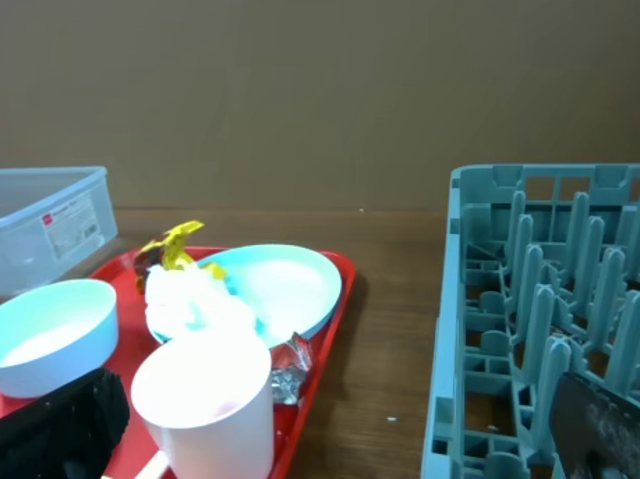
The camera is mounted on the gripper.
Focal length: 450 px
Q: Range to the bowl located at (x=46, y=337)?
A: 16.4 inches
Q: How far should the hand move laterally to line up with the bowl located at (x=46, y=337)?
A: 10.6 inches left
